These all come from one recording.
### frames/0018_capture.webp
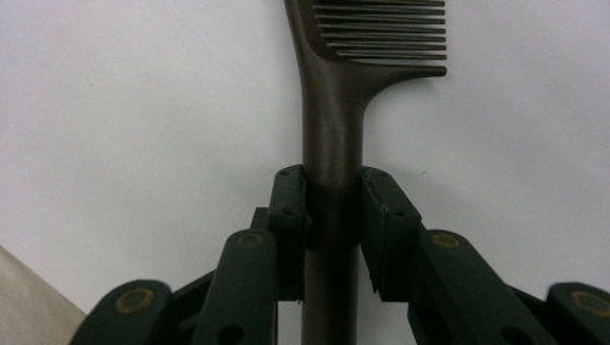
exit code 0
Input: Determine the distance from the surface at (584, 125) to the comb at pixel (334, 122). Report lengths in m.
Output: approximately 0.088 m
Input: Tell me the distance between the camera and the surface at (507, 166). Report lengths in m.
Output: approximately 0.107 m
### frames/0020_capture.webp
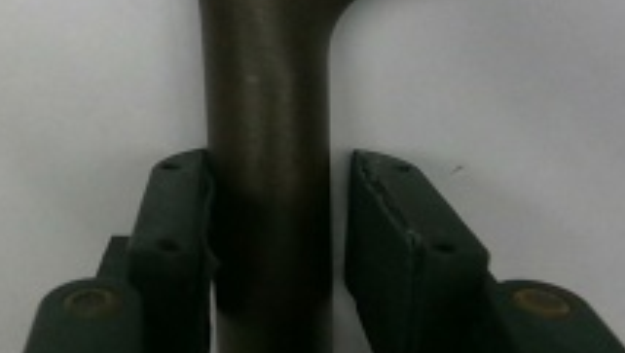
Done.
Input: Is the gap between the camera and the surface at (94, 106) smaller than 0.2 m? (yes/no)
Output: yes
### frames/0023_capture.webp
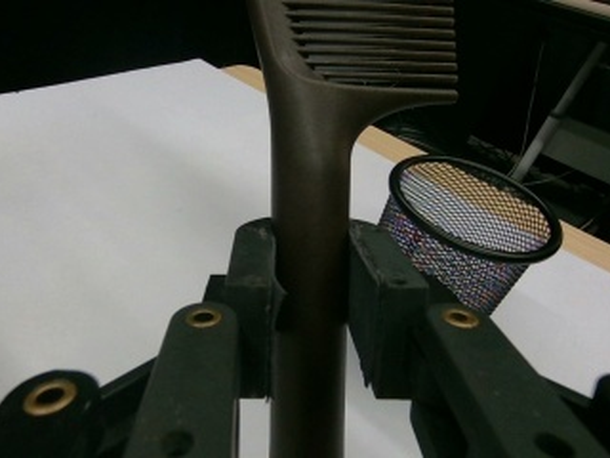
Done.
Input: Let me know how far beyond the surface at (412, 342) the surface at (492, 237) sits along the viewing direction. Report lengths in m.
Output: approximately 0.188 m
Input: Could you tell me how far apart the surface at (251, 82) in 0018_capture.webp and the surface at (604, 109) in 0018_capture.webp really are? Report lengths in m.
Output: approximately 0.117 m
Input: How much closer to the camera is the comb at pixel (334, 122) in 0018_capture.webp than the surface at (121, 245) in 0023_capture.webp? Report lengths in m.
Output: 0.200 m
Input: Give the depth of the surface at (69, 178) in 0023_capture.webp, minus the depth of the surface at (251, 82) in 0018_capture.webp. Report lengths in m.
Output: 0.213 m
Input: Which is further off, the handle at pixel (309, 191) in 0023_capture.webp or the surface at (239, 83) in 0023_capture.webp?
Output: the surface at (239, 83) in 0023_capture.webp
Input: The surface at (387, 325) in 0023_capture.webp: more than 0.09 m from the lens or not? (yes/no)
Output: no
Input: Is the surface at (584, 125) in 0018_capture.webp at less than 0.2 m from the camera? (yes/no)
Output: yes
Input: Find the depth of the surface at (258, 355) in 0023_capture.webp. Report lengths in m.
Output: approximately 0.070 m
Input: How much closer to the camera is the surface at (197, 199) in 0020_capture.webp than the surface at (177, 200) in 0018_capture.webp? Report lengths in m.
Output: 0.041 m
